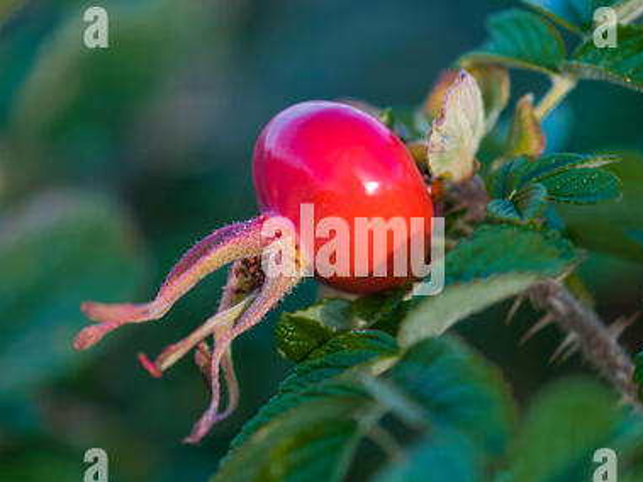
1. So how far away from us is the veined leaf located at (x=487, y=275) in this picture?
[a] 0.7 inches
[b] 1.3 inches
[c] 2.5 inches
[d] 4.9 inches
d
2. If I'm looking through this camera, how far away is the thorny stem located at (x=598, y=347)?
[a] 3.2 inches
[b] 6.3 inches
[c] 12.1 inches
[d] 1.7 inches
b
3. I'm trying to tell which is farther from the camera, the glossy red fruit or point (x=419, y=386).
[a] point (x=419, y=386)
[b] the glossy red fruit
b
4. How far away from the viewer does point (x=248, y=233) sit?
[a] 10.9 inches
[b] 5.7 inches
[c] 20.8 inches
b
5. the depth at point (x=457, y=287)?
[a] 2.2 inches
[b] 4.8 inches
b
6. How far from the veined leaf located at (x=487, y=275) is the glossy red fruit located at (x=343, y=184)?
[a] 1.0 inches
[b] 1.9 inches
a
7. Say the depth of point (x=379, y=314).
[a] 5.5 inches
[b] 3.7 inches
a
